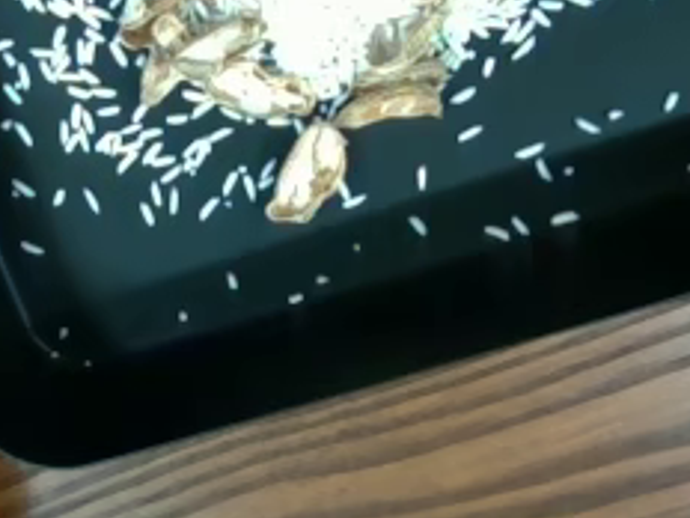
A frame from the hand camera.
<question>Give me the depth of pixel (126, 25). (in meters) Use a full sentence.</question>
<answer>The estimated depth of pixel (126, 25) from the camera is 0.230 meters.</answer>
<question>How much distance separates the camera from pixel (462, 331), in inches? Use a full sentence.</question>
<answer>The camera is separated from pixel (462, 331) by 9.3 inches.</answer>
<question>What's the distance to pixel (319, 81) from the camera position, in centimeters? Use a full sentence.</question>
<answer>The camera is separated from pixel (319, 81) by 23.7 centimeters.</answer>
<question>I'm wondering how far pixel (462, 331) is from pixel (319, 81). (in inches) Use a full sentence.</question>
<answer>The estimated distance from pixel (462, 331) to pixel (319, 81) is 2.7 inches.</answer>
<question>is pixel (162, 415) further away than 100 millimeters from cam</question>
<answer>yes</answer>
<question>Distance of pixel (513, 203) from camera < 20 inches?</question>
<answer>yes</answer>
